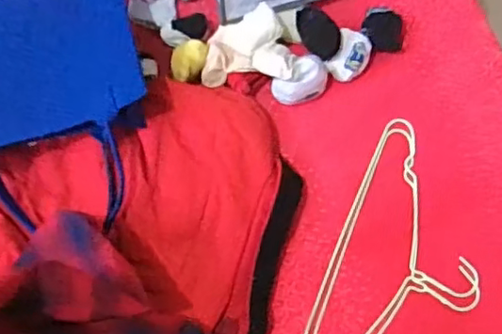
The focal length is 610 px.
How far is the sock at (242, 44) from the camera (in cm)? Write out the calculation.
Edges: (206, 56), (296, 56)
Actual size: about 13.0 cm
Size in pixels = 296 - 206 = 90 px
Distance from the camera = focal length * actual size / size in pixels = 610 * 13.0 / 90 = 88.1 cm
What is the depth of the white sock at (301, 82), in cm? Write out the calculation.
Edges: (276, 100), (323, 62)
Actual size: about 9.0 cm
Size in pixels = sqrt((323 - 276)^2 + (100 - 62)^2) = 60 px
Distance from the camera = focal length * actual size / size in pixels = 610 * 9.0 / 60 = 91.5 cm
